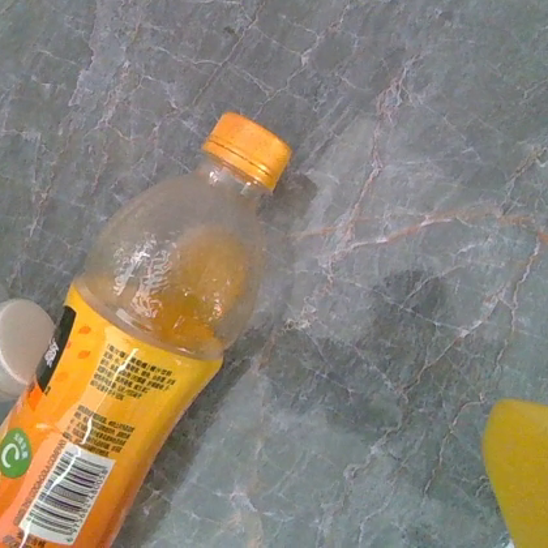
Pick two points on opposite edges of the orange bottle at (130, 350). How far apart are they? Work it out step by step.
Actual span ~ 5.4 cm
Edge pixels: (63, 313), (200, 389)
Span in the image = sqrt((200 - 63)**2 + (389 - 313)**2) = 157 px
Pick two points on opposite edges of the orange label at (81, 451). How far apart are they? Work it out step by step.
Actual span ~ 5.2 cm
Edge pixels: (11, 414), (140, 482)
Span in the image = sqrt((140 - 11)**2 + (482 - 414)**2) = 146 px
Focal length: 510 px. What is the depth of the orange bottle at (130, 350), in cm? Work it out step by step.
Depth = focal length * actual span / span in the image = 510 * 5.4 / 157 = 17.5 cm
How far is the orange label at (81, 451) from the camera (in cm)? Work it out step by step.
Depth = focal length * actual span / span in the image = 510 * 5.2 / 146 = 18.2 cm
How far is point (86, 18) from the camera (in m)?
0.26
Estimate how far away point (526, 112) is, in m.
0.19
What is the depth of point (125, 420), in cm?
16.9
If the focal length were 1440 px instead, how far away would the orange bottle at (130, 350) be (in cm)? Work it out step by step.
Depth = focal length * actual span / span in the image = 1440 * 5.4 / 157 = 49.5 cm
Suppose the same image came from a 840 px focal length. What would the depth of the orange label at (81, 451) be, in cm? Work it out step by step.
Depth = focal length * actual span / span in the image = 840 * 5.2 / 146 = 29.9 cm
